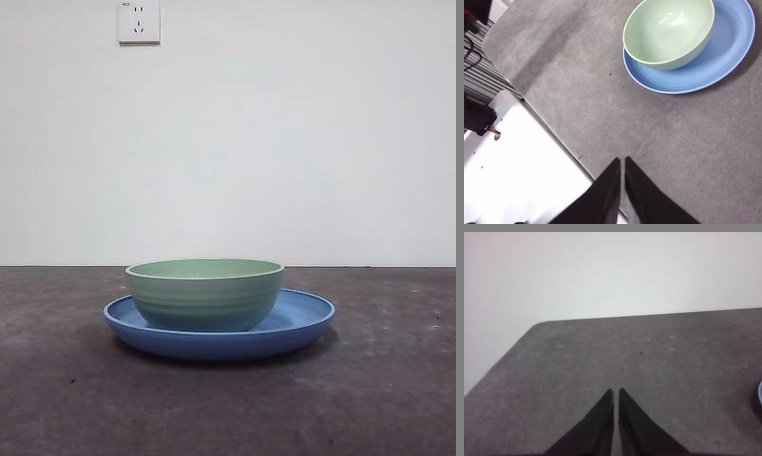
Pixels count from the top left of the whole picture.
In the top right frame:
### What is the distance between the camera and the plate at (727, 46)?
Approximately 0.335 m.

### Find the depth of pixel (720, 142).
It's 0.293 m away.

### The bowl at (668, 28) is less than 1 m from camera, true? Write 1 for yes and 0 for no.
1

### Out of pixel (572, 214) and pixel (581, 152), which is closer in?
Looks like pixel (572, 214).

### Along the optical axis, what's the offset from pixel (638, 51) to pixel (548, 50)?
0.159 m more distance.

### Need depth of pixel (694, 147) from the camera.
0.307 m, roughly.

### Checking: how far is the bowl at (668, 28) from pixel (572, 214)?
Looks like 0.380 m.

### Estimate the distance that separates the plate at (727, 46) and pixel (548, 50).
Roughly 0.385 m.

